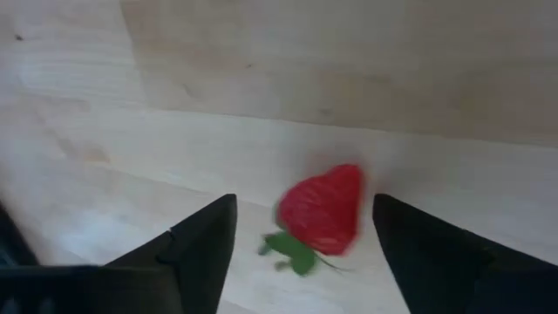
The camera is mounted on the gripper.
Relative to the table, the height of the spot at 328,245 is 2.8 cm.
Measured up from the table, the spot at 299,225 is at 2.8 cm.
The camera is 9.7 cm above the table.
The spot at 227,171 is 0.0 cm above the table.
